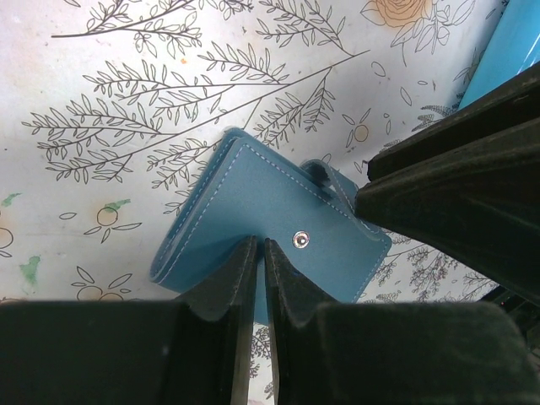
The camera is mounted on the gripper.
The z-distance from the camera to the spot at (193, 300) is 0.078 metres.
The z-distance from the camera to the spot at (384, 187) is 0.112 metres.
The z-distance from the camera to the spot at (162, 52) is 0.131 metres.
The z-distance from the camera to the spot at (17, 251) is 0.129 metres.
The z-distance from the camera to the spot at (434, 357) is 0.031 metres.
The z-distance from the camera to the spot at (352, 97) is 0.170 metres.
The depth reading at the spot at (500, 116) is 0.100 metres.
